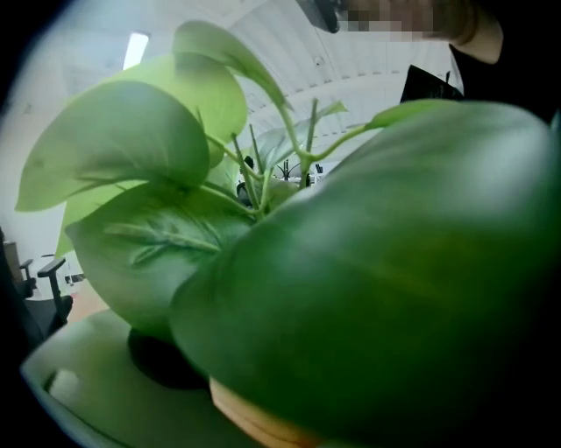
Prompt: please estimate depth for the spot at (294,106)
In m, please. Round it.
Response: about 1.8 m

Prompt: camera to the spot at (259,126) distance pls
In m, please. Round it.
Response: about 2.6 m

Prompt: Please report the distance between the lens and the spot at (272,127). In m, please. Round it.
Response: about 2.6 m

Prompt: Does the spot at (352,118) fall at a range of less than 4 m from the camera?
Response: yes

